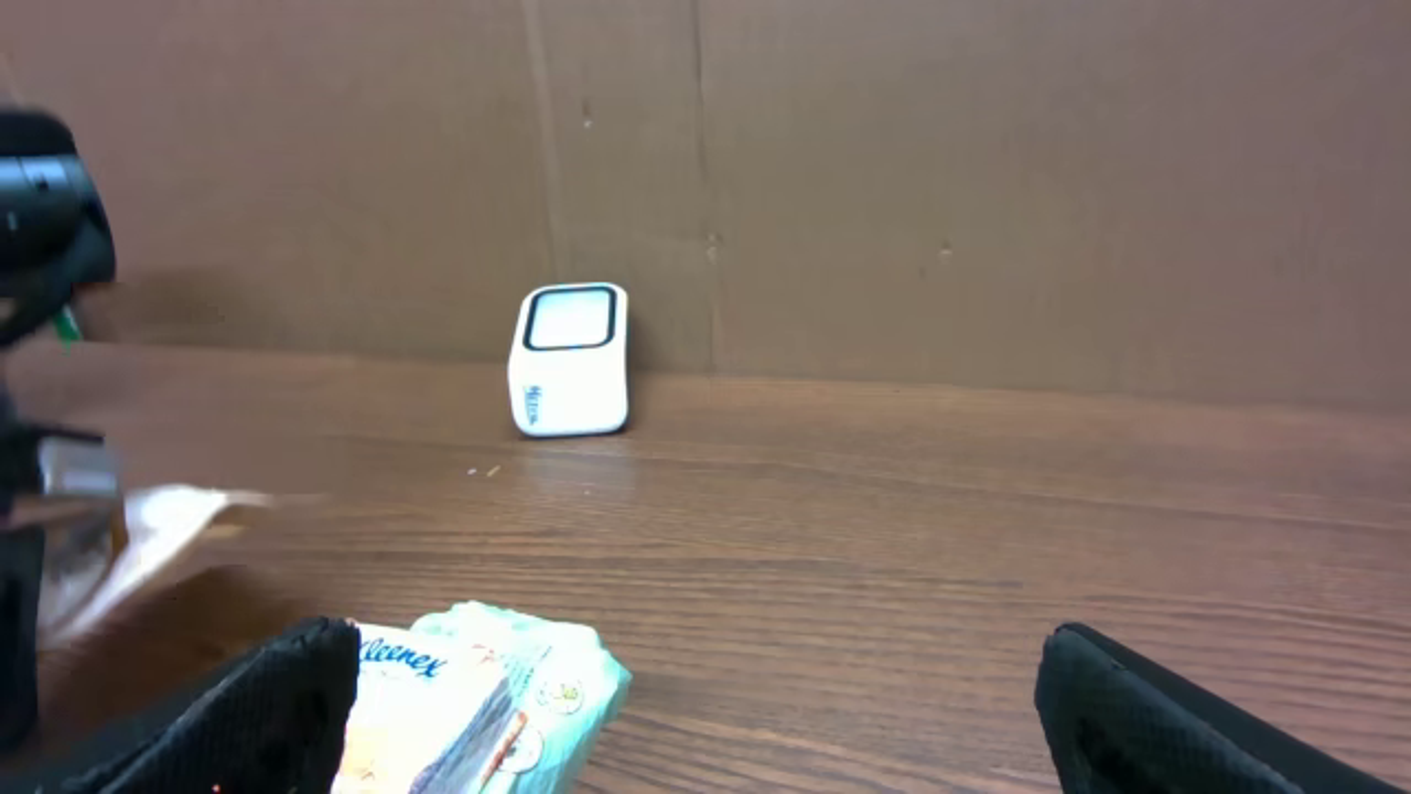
The scanner at pixel 572,360 lies at a distance from the tissue pack at pixel 477,695 of about 38.9 cm.
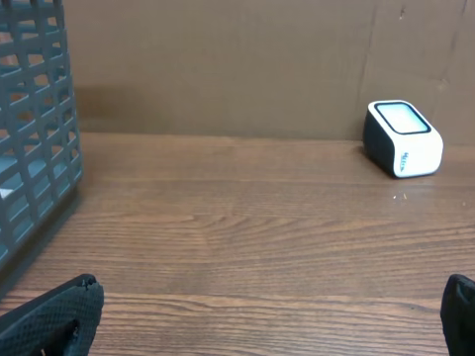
The scanner at pixel 404,138 lies at a distance from the brown board at pixel 227,68 of about 31.9 cm.
